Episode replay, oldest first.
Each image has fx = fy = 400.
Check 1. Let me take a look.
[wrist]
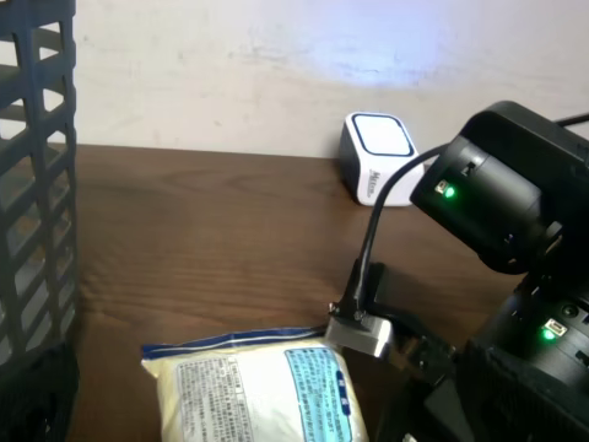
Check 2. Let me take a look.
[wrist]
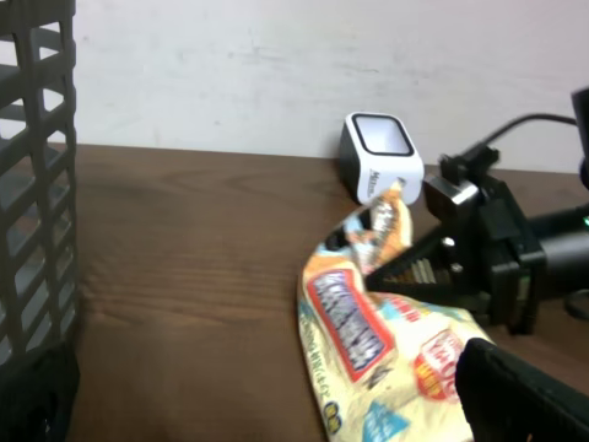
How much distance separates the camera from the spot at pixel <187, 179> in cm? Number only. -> 50.0
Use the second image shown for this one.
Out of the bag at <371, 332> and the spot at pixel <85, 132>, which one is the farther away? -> spot at pixel <85, 132>
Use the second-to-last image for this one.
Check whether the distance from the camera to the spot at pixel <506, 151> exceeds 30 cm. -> No.
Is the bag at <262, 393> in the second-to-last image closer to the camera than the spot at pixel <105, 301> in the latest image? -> Yes.
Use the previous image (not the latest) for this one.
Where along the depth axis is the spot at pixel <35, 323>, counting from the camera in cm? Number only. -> 19.0
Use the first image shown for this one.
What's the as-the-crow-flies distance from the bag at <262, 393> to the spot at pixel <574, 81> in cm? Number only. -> 65.8
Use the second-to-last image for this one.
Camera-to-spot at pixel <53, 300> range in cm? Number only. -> 21.3
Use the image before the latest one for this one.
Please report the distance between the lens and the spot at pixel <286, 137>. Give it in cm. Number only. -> 58.9
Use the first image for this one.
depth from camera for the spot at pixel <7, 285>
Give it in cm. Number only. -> 15.4
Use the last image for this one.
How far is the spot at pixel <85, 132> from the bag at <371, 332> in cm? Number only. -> 47.9
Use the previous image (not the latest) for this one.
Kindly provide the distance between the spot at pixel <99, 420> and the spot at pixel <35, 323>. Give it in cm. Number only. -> 8.4
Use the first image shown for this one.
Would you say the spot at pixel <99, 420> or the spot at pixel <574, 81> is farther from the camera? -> spot at pixel <574, 81>
